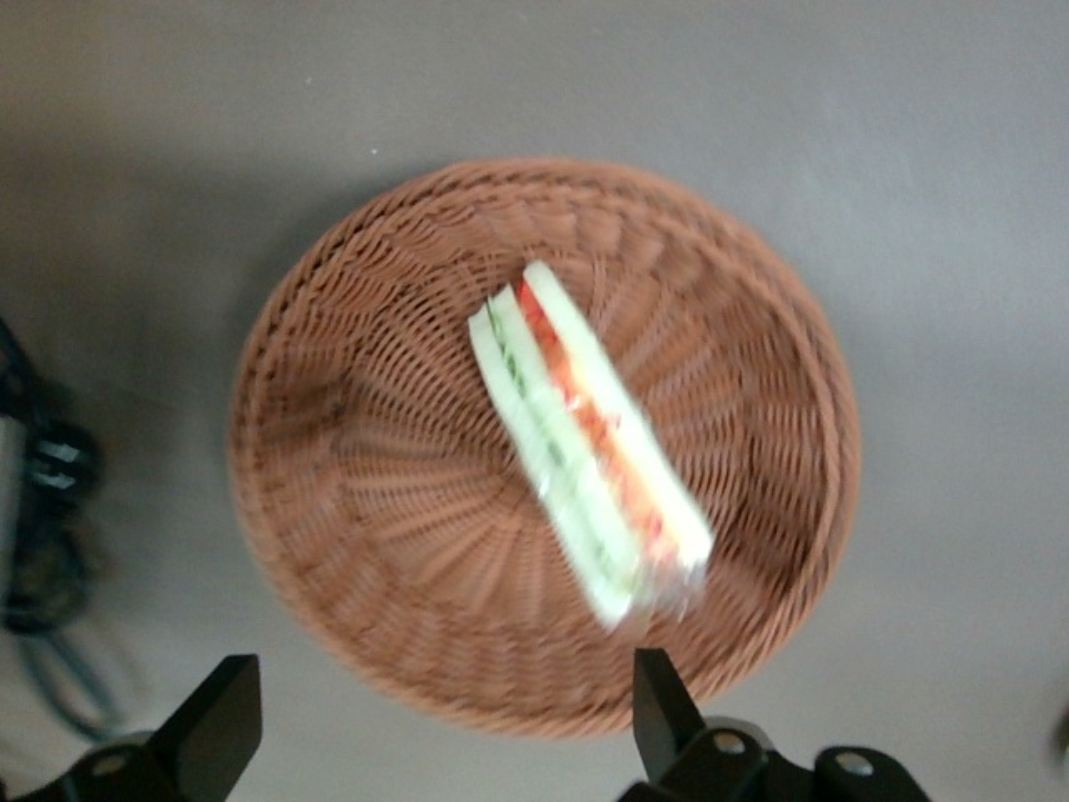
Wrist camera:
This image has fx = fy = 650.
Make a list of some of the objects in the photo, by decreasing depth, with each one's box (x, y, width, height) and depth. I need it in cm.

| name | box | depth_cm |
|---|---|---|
| brown wicker basket | [229, 159, 631, 578] | 35.1 |
| wrapped sandwich | [469, 262, 244, 368] | 23.2 |

